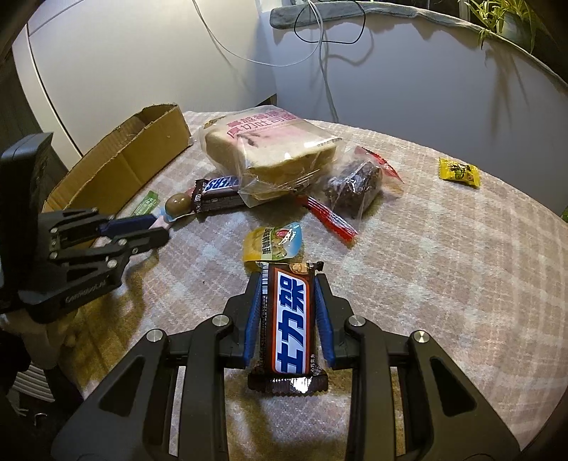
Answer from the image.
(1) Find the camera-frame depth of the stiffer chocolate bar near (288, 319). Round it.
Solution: It's about 4 inches away.
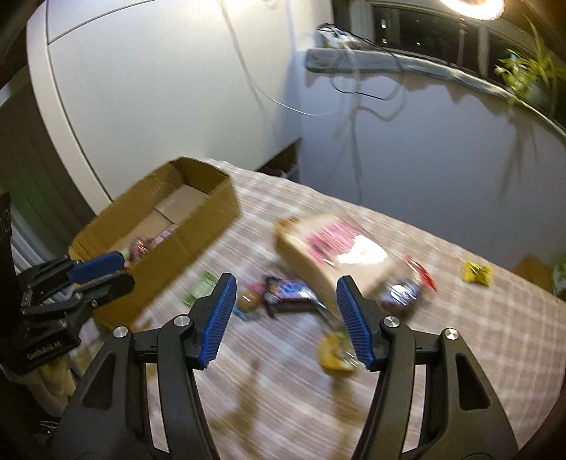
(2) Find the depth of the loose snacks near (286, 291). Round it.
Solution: It's about 8 inches away.
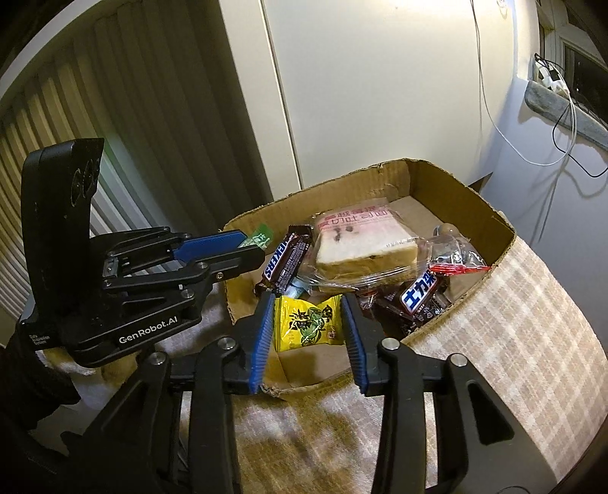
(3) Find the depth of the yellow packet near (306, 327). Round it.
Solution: It's about 4 inches away.
